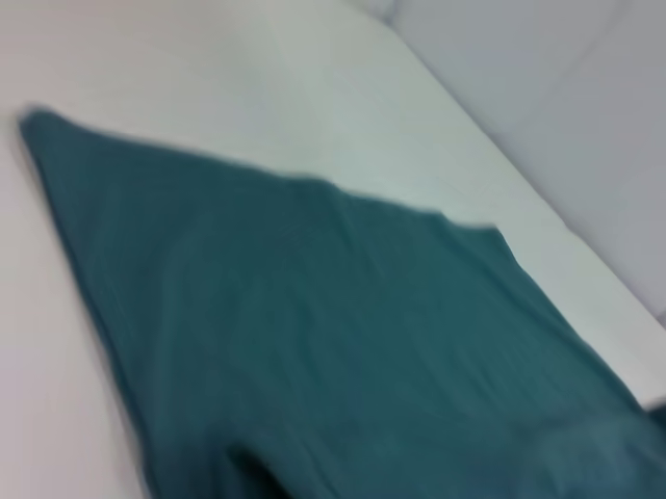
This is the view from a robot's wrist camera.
**Which of the surface at x=449, y=410 and the surface at x=476, y=214 is at the greater distance from the camera? Reply in plain English.**
The surface at x=476, y=214 is further.

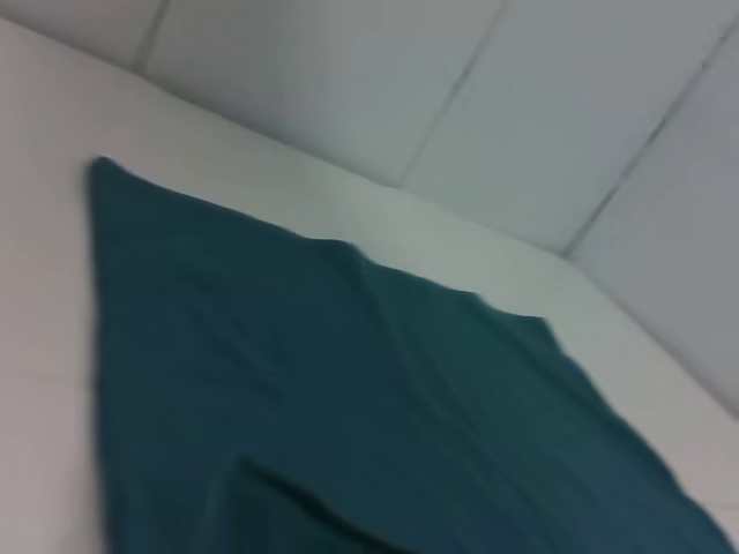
**Which of the surface at x=702, y=281 and the surface at x=146, y=161 is at the greater distance from the camera? Reply in plain English.**
The surface at x=702, y=281 is further.

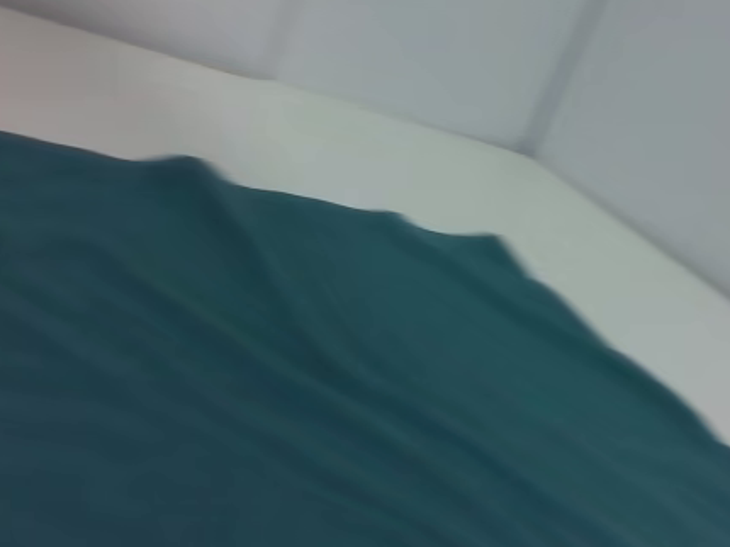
**Which of the surface at x=58, y=45 and the surface at x=151, y=316 is at the greater distance from the camera? Reply in plain English.**
The surface at x=58, y=45 is further.

